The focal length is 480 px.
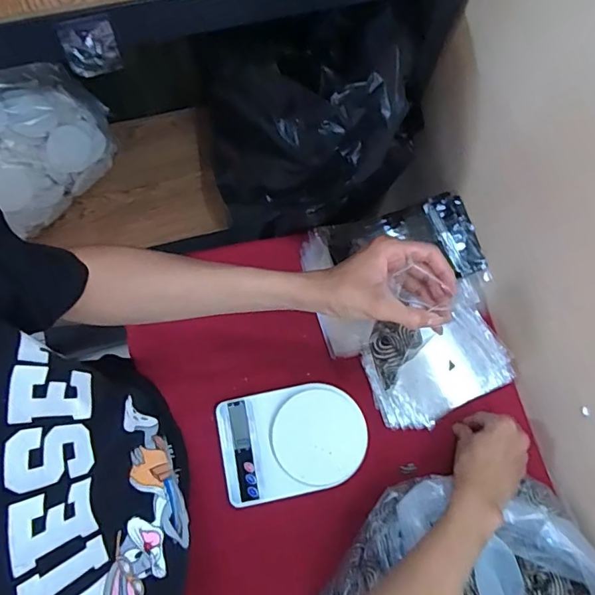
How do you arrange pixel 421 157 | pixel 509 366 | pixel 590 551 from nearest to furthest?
pixel 590 551 → pixel 509 366 → pixel 421 157

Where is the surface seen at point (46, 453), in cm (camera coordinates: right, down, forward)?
(-15.5, 9.6, 29.9)

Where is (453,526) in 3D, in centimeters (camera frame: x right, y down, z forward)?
(15.5, 22.8, 48.1)

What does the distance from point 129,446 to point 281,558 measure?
267 millimetres

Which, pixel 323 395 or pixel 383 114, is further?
pixel 323 395

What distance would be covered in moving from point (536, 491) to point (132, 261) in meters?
0.535

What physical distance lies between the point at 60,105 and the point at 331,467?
27.59 inches

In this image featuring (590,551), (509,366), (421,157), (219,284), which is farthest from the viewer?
(421,157)

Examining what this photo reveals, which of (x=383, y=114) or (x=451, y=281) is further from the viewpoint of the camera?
(x=383, y=114)

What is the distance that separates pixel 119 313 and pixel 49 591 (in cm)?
25.0

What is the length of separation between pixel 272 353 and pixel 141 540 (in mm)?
318

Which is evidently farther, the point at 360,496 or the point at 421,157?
the point at 421,157

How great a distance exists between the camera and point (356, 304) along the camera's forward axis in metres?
0.450

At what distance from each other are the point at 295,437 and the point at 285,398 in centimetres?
4.9

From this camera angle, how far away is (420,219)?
0.702 metres

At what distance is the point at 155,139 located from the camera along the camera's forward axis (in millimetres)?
1010

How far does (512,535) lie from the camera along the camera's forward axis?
21.71 inches

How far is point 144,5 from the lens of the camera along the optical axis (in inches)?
18.72

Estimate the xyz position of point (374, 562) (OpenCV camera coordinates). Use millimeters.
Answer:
(84, 291, 530)

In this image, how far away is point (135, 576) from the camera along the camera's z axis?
1.154 feet

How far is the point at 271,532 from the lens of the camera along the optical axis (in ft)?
1.912

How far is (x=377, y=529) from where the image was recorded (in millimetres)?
541

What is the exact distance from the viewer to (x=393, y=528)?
1.758ft
